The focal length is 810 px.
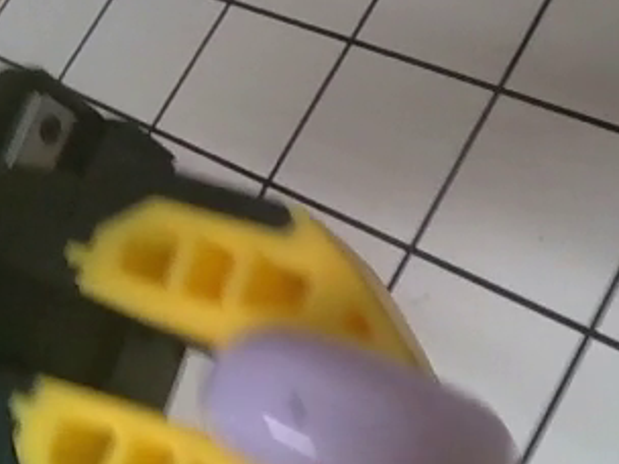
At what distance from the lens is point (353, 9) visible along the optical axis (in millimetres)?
493

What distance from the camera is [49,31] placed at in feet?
1.95

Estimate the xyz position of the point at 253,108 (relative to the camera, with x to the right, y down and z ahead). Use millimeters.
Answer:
(-34, -76, 496)

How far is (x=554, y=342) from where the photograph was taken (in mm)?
378

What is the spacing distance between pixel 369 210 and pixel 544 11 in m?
0.15

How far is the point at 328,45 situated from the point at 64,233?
0.37 m

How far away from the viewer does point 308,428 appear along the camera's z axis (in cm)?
11.5

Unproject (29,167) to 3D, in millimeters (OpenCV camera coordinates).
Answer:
(-53, -12, 153)

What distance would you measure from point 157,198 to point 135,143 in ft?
0.14

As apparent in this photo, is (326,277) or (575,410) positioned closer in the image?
(326,277)

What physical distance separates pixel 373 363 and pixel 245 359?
20 millimetres

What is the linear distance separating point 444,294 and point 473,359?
37mm

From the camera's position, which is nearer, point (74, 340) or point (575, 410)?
point (74, 340)

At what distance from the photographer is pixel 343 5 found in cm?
49.7

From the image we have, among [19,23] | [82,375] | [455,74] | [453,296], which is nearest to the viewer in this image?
[82,375]

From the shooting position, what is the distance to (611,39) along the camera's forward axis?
16.49 inches

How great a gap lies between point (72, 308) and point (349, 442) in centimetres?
6.8

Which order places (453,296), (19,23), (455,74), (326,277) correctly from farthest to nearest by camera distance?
(19,23), (455,74), (453,296), (326,277)

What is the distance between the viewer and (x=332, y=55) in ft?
1.60

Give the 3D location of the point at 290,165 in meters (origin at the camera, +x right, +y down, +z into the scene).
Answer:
(-0.011, -0.039, 0.471)

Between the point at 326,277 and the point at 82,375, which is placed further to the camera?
the point at 82,375

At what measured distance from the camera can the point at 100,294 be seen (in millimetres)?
139

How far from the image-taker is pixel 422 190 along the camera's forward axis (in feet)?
1.42
